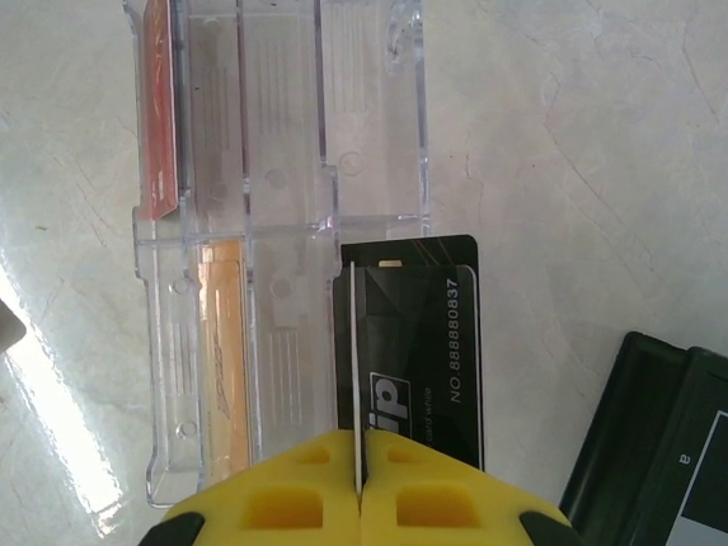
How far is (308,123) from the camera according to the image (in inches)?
8.32

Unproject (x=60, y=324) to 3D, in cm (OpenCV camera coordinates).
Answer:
(-13.0, 2.2, 20.9)

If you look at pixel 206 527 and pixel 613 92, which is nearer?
pixel 206 527

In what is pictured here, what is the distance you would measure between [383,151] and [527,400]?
0.410 feet

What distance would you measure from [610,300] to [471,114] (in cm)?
10.1

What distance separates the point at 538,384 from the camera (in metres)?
0.219

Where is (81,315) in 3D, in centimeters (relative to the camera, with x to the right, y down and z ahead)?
(-12.1, 1.8, 20.9)

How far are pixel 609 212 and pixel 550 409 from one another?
3.53 inches

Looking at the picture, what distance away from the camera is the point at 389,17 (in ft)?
0.695

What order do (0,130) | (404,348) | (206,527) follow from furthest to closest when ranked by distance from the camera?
1. (0,130)
2. (404,348)
3. (206,527)

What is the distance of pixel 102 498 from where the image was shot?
212 mm

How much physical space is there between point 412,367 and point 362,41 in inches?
6.03

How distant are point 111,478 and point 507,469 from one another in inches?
6.79

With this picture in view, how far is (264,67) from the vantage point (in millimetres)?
210

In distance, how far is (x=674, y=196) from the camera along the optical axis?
220 mm

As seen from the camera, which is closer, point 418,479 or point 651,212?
point 418,479

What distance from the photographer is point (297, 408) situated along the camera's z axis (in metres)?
0.212

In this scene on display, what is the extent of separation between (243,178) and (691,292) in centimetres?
20.2

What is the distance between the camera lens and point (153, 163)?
19.7 centimetres

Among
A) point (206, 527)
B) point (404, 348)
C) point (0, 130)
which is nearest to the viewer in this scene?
point (206, 527)

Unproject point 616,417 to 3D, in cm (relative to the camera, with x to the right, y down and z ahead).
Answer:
(10.7, 6.1, 21.2)

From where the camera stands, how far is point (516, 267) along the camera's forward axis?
0.217 meters

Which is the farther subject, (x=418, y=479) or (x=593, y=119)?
(x=593, y=119)
